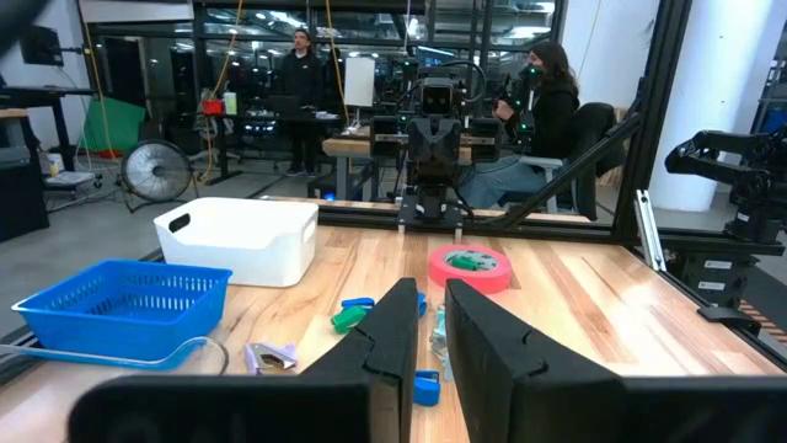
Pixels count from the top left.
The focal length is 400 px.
Tell me which way, left or right, the TCP should go for the red-pink roll. Format: JSON
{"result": "right"}
What's the along-axis gap between the gripper tips and the red-pink roll? (Unit: centimetres) Format: JSON
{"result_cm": 37.8}
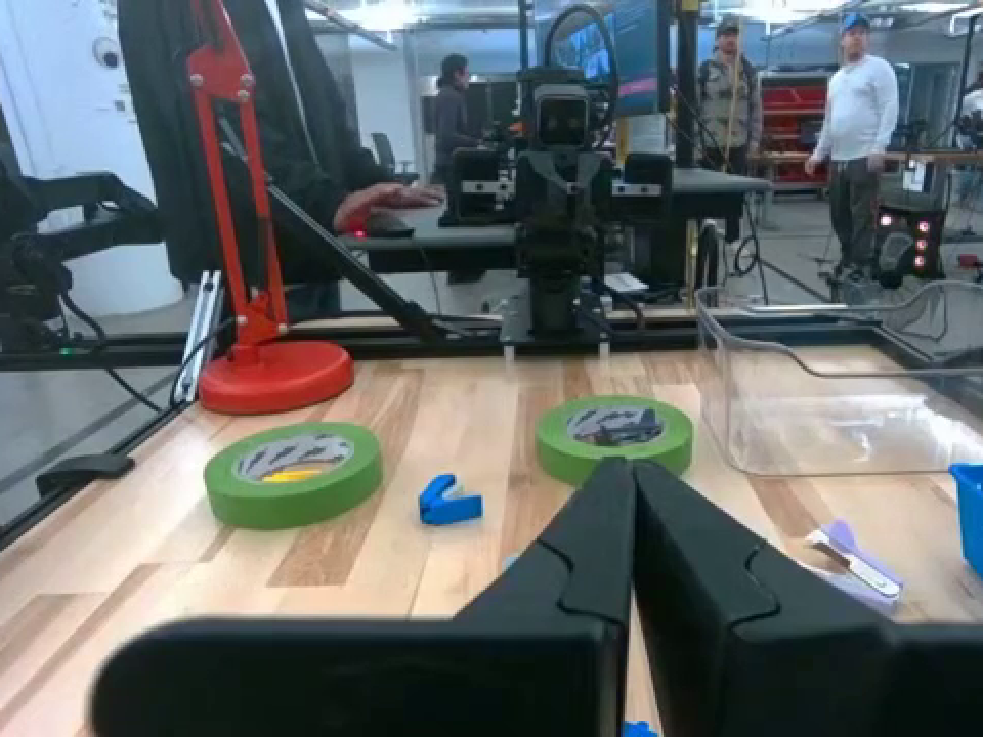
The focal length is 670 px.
Tell me which way, left or right, the TCP should go for the green tape roll at 295,473. Format: JSON
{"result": "left"}
What's the along-axis gap between the gripper tips and the green tape roll at 295,473? (Unit: centimetres) Format: JSON
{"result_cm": 31.4}
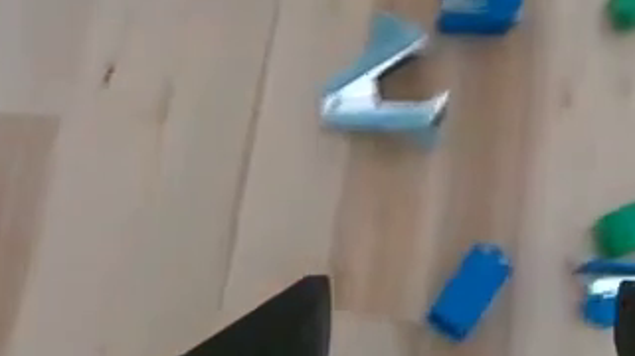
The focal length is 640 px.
Tell me which way, left or right, the TCP should go for the teal staple remover at 359,111. Format: JSON
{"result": "left"}
What's the along-axis gap between the gripper tips and the teal staple remover at 359,111? (Unit: centimetres) Format: JSON
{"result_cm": 17.3}
